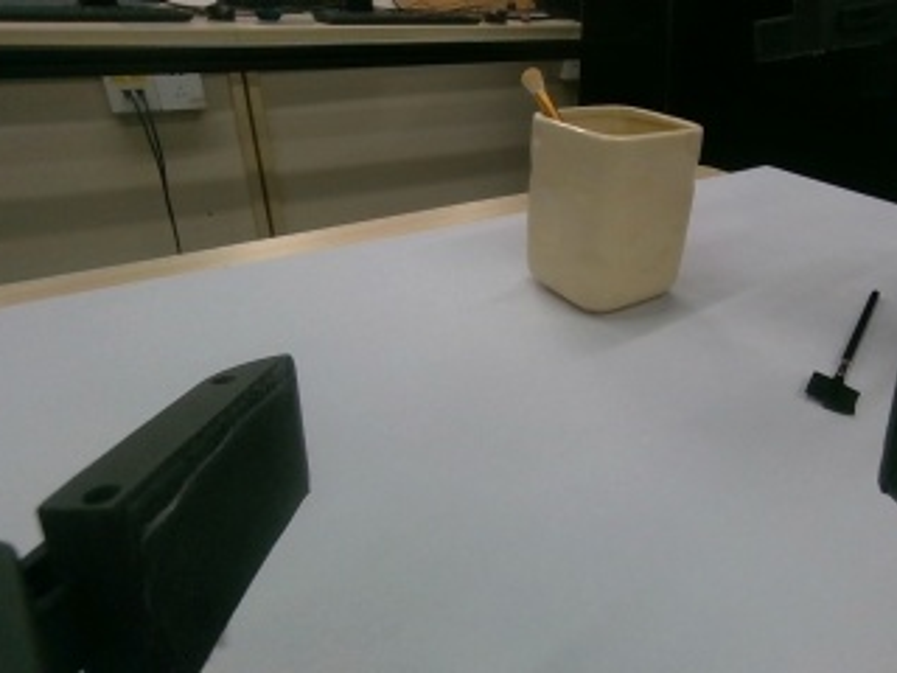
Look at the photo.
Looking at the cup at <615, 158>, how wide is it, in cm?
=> 9.6 cm
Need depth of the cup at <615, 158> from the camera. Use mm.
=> 327 mm
